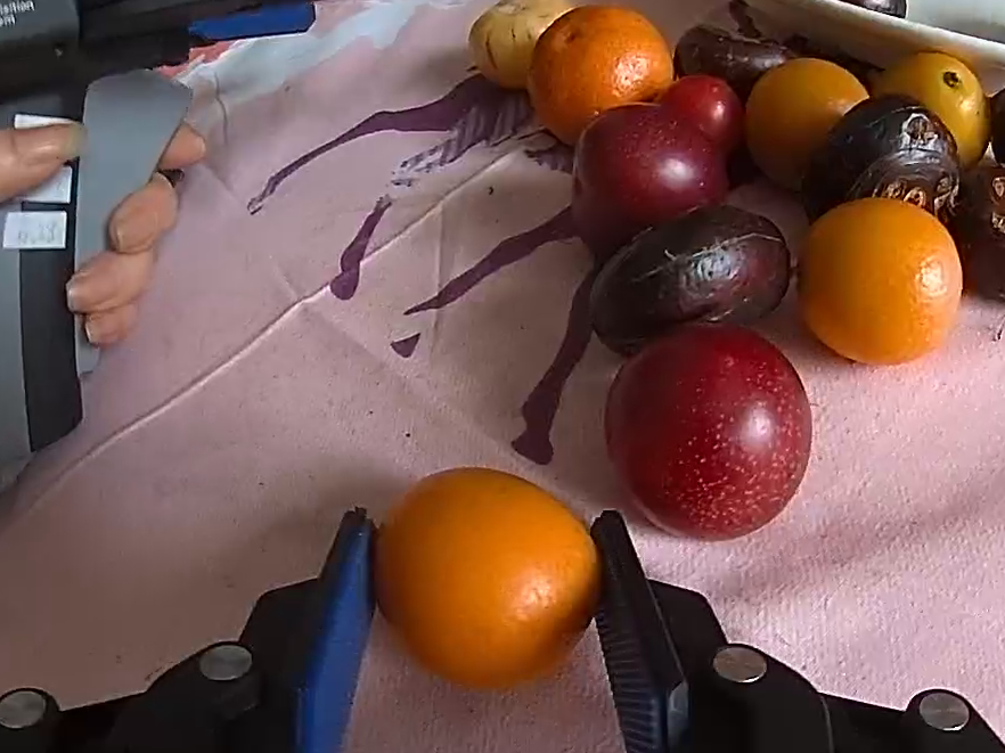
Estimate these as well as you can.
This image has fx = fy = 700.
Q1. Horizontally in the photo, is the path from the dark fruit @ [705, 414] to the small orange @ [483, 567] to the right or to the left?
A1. left

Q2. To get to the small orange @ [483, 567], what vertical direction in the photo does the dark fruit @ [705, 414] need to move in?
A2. down

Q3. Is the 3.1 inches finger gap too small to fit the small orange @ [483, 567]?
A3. No.

